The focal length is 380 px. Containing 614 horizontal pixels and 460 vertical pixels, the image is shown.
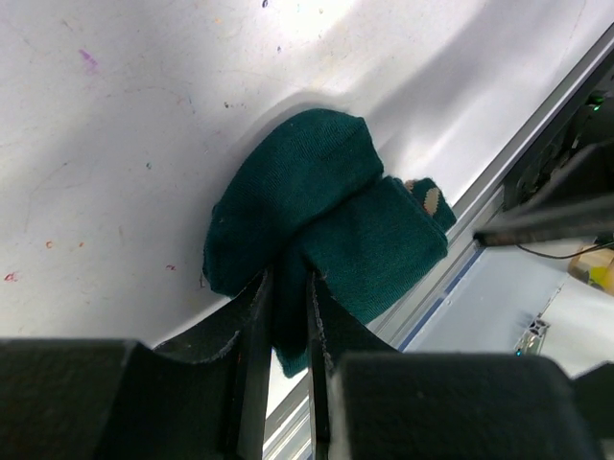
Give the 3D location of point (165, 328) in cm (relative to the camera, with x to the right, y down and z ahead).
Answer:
(-5.1, 3.5, 13.5)

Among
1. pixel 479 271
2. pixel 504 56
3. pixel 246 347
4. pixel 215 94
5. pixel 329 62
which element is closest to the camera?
pixel 246 347

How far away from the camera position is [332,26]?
0.414 feet

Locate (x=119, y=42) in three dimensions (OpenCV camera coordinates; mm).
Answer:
(-44, -45, 89)

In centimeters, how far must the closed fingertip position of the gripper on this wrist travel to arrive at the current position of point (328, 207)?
3.1

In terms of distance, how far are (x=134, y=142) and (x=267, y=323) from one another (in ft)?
0.210

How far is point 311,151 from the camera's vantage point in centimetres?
13.2

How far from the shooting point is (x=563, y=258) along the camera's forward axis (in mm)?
616

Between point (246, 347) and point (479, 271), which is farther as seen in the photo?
point (479, 271)

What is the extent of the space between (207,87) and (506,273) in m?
0.398

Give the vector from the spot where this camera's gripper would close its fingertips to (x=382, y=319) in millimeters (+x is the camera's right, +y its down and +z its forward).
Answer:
(56, 40, 98)

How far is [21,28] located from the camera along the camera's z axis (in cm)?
7.7

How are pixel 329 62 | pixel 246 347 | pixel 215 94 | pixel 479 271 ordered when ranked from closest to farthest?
pixel 246 347, pixel 215 94, pixel 329 62, pixel 479 271

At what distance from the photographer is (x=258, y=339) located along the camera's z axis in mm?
93

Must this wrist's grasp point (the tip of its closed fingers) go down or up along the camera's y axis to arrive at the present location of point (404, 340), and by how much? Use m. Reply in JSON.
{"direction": "down", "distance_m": 0.066}

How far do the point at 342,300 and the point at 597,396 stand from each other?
0.269 feet

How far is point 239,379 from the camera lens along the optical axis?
0.070 m

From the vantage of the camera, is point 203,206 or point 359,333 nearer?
point 359,333

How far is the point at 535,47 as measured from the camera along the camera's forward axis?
0.755 feet

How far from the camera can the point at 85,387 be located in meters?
0.032

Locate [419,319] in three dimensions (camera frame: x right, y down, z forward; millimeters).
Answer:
(89, 68, 293)

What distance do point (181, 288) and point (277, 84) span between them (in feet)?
0.253

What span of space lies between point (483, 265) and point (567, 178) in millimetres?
230

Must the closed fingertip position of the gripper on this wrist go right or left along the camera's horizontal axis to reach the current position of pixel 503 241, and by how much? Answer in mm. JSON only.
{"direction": "right", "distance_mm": 54}

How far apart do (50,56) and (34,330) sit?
7.3 cm

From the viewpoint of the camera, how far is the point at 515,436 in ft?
0.098

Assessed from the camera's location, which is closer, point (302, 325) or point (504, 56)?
point (302, 325)
